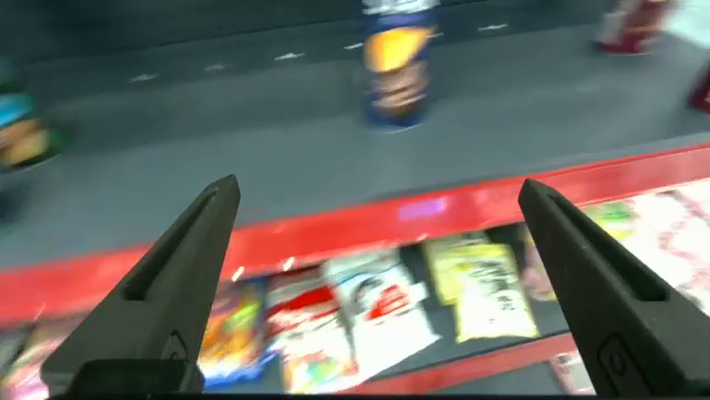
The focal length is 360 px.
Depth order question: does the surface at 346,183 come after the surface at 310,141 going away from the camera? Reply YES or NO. NO.
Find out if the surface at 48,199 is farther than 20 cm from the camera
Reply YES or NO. YES.
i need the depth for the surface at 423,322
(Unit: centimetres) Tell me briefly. 64.8 cm or so.
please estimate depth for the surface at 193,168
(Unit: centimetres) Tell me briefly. 35.8 cm, roughly.
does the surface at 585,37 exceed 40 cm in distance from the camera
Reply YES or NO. YES.
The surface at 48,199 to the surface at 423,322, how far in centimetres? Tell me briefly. approx 55.6 cm
